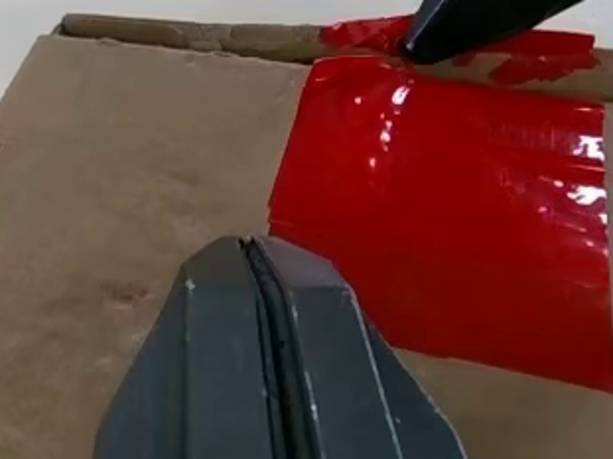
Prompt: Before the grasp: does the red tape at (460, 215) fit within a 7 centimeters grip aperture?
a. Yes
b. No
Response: a

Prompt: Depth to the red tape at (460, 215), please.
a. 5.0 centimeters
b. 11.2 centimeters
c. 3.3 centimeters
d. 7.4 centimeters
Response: b

